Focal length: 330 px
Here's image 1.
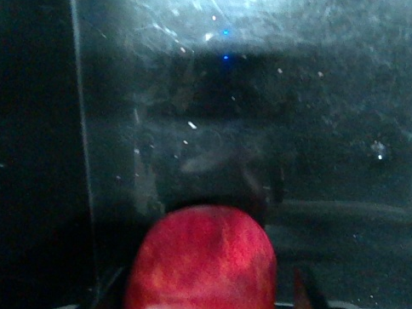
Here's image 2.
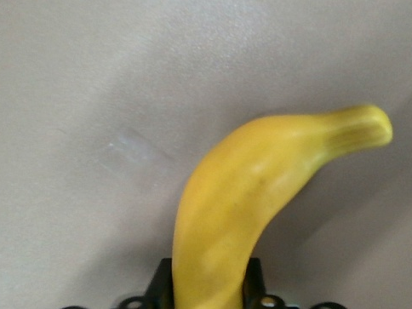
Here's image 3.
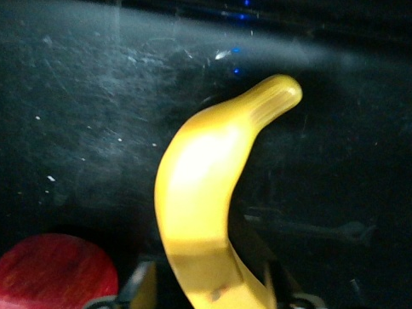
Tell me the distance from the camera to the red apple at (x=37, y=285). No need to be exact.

160 mm

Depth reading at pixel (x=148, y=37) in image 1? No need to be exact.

147 mm

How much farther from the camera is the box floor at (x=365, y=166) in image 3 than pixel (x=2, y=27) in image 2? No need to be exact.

26 mm

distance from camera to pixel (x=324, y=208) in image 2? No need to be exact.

162 mm

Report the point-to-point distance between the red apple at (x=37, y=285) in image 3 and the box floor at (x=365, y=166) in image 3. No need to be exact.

176 mm

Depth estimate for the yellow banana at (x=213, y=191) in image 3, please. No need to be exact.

156 mm

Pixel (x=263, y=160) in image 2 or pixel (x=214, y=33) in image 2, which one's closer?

pixel (x=263, y=160) in image 2

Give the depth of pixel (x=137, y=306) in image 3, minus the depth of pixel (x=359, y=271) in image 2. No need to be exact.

-30 mm

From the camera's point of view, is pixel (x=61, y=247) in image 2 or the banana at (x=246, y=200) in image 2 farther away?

pixel (x=61, y=247) in image 2

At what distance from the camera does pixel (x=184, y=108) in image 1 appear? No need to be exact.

158 mm

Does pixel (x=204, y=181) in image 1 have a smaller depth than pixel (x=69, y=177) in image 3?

yep

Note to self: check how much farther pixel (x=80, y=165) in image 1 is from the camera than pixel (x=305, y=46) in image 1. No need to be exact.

32 mm

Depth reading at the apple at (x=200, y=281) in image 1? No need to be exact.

127 mm

